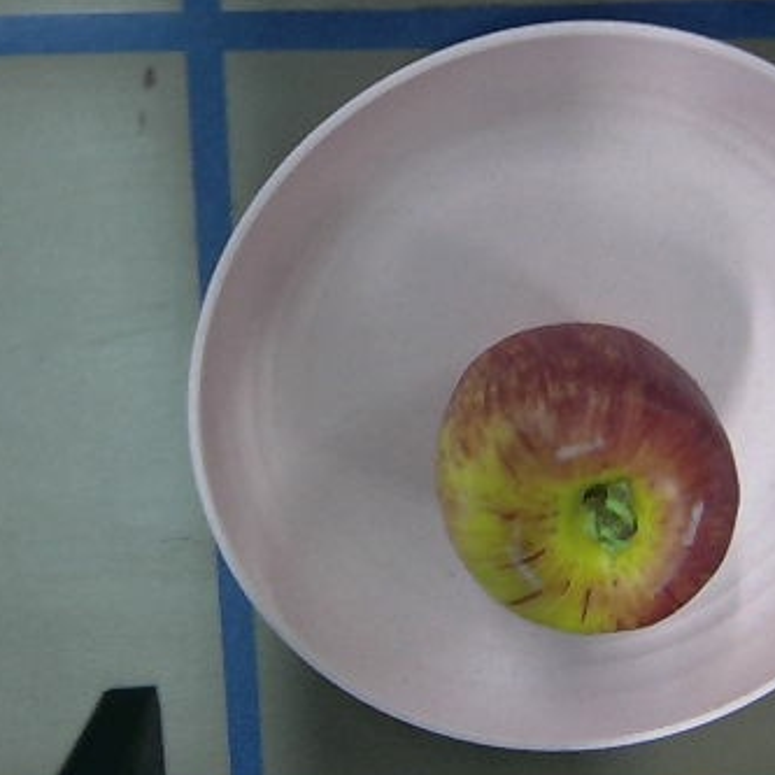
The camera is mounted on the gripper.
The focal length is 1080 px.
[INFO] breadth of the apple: 6.6 centimetres.
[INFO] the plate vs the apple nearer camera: The apple.
